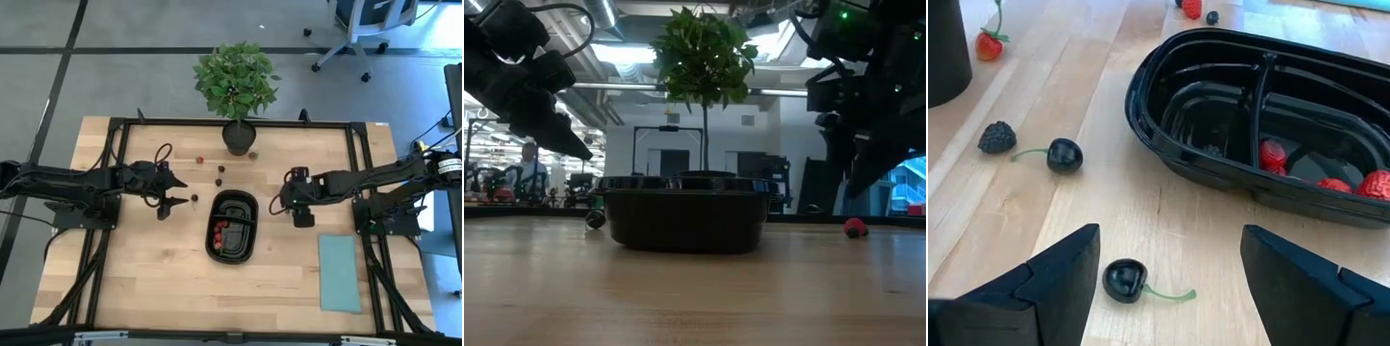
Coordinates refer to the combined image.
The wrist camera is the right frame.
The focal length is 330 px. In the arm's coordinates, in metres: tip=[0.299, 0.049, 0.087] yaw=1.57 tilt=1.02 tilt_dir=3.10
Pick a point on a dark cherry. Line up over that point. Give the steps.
Dark cherry: pixel (1123, 282)
Where the gripper would land: (1151, 320)
Error right in the image: about -0.016 m
Error up in the image: about 0.015 m
Image right, in the arm's axes = (cos(yaw), sin(yaw)) = (cos(1.57), sin(1.57)) = (0.001, 1.000)
Image up, in the arm's axes = (-sin(yaw), cos(yaw)) = (-1.000, 0.001)
Move = error right * image right + error up * image up = -0.016 * (0.001, 1.000) + 0.015 * (-1.000, 0.001) = (-0.015, -0.016) m
New position = tip + move = (0.299, 0.049) + (-0.015, -0.016) = (0.284, 0.033) m
Distance to move = sqrt((-0.015)^2 + (-0.016)^2) = 0.022 m
Already lined up (within 0.02 m)? 0.022 >= 0.02, so no
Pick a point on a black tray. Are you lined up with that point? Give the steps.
Black tray: pixel (1151, 84)
Where the gripper would land: (1151, 320)
Error right in the image: about -0.002 m
Error up in the image: about 0.155 m
Image right, in the arm's axes = (cos(yaw), sin(yaw)) = (cos(1.57), sin(1.57)) = (0.001, 1.000)
Image up, in the arm's axes = (-sin(yaw), cos(yaw)) = (-1.000, 0.001)
Move = error right * image right + error up * image up = -0.002 * (0.001, 1.000) + 0.155 * (-1.000, 0.001) = (-0.155, -0.002) m
New position = tip + move = (0.299, 0.049) + (-0.155, -0.002) = (0.144, 0.047) m
Distance to move = sqrt((-0.155)^2 + (-0.002)^2) = 0.155 m
Lined up (within 0.02 m)? 0.155 >= 0.02, so no
